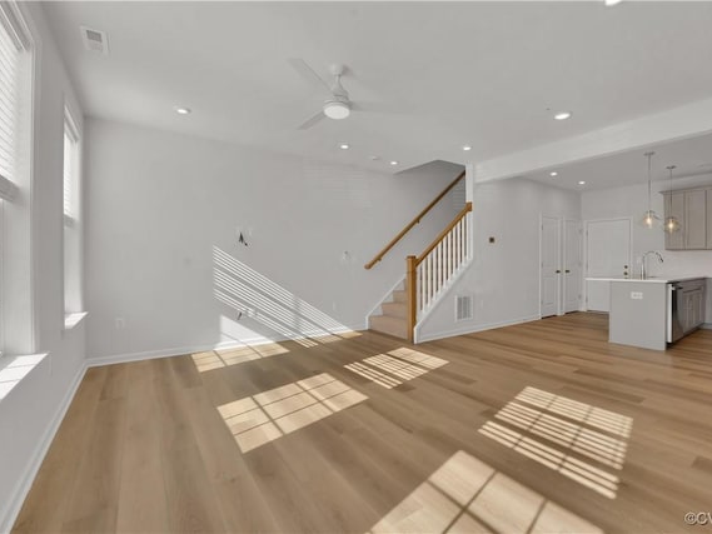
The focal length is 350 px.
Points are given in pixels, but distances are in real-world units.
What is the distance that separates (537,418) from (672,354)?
325cm

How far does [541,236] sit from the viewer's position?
7216 mm

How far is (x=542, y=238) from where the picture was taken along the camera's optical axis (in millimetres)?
7254

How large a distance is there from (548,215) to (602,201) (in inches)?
68.0

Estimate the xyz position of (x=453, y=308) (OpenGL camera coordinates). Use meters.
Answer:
(1.62, -0.69, -5.75)

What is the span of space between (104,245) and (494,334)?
5.69 metres

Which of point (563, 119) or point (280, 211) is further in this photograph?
point (280, 211)

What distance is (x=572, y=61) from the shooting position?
293 cm

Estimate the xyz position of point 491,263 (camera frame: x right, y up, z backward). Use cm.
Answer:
(244, 7, -624)

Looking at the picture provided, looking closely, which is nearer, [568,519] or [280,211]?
[568,519]

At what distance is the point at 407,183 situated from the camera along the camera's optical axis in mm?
6868

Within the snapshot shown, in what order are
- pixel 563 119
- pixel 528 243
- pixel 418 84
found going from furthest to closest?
pixel 528 243 > pixel 563 119 > pixel 418 84

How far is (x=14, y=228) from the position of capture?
7.26 ft

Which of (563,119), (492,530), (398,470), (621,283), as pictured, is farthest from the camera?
(621,283)

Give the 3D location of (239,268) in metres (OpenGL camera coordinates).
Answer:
(-1.67, -0.02, -5.06)

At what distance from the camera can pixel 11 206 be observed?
221 cm

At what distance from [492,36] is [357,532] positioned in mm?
3300

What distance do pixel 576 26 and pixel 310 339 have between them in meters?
4.78

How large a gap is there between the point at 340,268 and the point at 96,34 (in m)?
4.18

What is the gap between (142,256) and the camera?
443cm

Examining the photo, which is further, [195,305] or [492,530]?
[195,305]

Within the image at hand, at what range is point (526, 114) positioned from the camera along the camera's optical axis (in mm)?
3981

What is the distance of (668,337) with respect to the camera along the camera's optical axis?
477 centimetres
